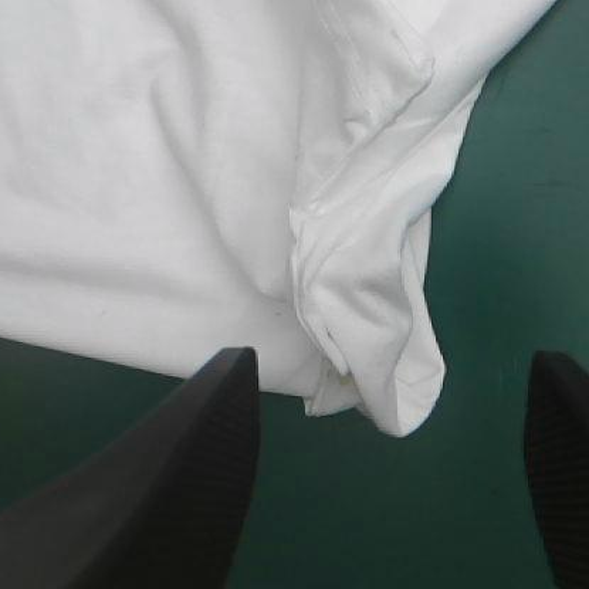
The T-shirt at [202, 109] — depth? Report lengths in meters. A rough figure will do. 0.29m
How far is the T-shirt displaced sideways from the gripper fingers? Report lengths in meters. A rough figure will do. 0.08m to the left
